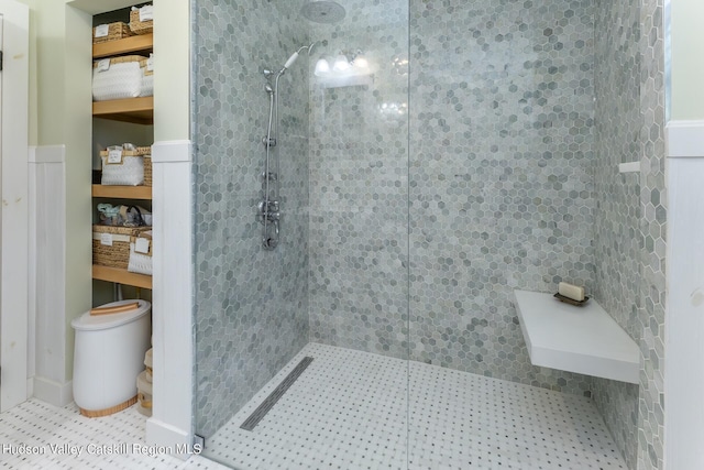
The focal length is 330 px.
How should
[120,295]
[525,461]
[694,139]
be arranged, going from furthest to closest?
[120,295] > [525,461] > [694,139]

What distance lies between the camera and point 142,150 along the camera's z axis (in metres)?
1.74

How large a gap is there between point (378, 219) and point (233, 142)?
930mm

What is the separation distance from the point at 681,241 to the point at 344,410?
5.01ft

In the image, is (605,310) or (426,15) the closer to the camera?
(605,310)

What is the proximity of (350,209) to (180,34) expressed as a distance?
1196 millimetres

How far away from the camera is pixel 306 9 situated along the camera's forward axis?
1.92 metres

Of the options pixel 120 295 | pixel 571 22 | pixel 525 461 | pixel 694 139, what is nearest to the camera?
pixel 694 139

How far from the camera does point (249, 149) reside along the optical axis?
1.69 metres

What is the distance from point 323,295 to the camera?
2240 mm

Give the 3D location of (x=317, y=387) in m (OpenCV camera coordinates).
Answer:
(-0.20, 0.87, 1.90)

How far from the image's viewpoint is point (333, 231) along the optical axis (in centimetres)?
213

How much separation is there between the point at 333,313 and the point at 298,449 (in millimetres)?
891

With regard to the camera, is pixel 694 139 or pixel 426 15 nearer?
pixel 694 139

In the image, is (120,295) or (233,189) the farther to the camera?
(120,295)

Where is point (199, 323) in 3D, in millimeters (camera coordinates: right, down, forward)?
(-668, 386, 1463)

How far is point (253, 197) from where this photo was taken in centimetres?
173

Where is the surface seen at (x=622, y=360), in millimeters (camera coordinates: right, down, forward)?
(978, 454, 1209)

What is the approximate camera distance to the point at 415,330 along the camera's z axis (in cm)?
220

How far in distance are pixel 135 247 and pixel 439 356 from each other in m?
1.89

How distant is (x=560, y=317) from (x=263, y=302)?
1.50m

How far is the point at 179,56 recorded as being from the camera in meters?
1.39

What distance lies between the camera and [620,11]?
146 centimetres
